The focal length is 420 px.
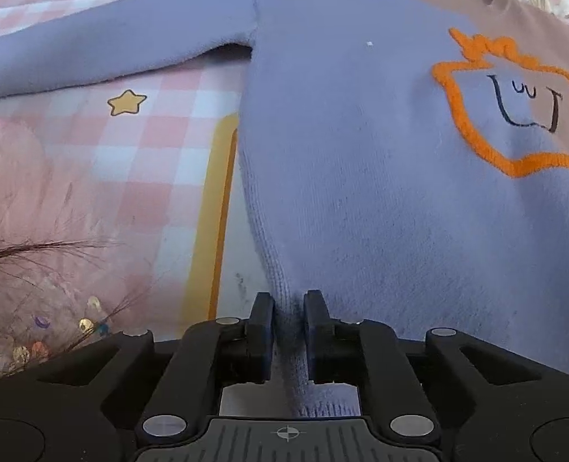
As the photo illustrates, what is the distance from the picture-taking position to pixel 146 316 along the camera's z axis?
0.167 metres

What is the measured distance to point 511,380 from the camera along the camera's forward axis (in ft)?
0.244

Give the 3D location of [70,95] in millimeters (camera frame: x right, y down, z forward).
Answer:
(-144, -89, 248)

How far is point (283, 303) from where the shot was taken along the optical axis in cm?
15.3

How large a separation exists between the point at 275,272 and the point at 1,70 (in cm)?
25.0

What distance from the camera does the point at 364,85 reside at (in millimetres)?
238

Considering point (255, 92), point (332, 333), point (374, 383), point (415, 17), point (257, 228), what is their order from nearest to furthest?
point (374, 383) → point (332, 333) → point (257, 228) → point (255, 92) → point (415, 17)

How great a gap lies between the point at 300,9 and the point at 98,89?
15.9 centimetres

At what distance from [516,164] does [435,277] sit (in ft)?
0.310

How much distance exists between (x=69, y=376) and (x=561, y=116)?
0.321 m

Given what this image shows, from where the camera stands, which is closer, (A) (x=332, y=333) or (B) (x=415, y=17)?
(A) (x=332, y=333)

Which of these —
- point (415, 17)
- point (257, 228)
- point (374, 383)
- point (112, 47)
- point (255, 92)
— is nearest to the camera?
point (374, 383)

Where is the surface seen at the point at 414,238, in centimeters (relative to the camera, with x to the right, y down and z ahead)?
(5.6, 0.4, 17.7)

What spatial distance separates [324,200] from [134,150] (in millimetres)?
111

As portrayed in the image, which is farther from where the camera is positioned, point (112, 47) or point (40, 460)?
point (112, 47)

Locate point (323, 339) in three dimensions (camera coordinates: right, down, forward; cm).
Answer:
(1.0, 2.7, 10.3)

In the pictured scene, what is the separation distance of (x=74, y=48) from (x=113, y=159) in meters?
0.109

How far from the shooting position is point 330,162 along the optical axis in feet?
0.658

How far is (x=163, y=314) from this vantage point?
0.171 meters

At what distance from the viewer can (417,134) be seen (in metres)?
0.217

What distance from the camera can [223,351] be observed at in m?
0.096

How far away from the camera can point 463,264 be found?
171 mm
